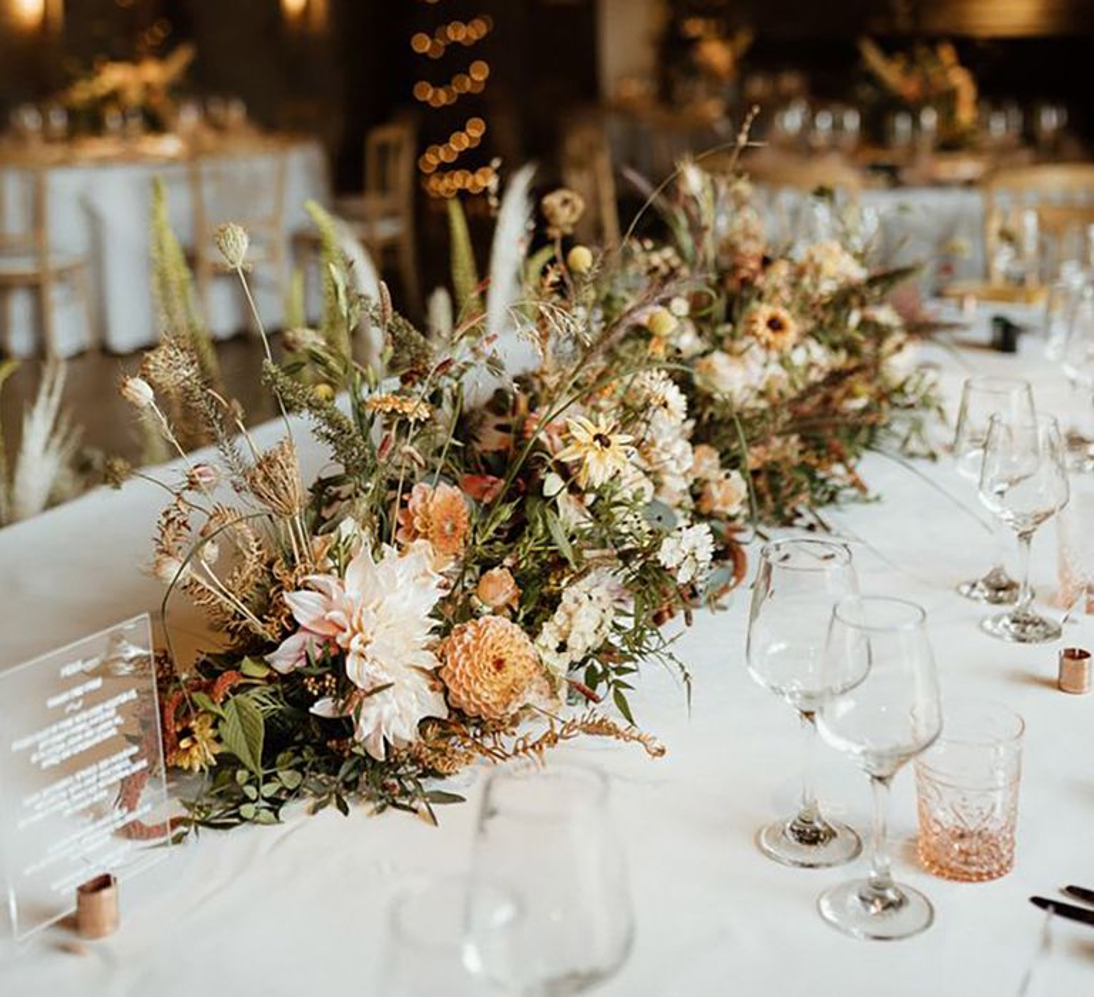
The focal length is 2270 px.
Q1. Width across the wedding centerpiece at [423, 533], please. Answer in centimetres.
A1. My estimate is 44.4 centimetres.

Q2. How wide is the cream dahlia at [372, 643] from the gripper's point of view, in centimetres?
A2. 13.1 centimetres or so.

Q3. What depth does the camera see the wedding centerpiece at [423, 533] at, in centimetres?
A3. Roughly 153.5 centimetres from the viewpoint.

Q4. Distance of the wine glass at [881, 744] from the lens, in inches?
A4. The camera is 51.9 inches from the wine glass at [881, 744].

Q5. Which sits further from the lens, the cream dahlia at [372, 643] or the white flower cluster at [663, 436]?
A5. the white flower cluster

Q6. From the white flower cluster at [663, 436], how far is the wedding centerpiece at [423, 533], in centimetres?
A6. I get 24.9 centimetres.

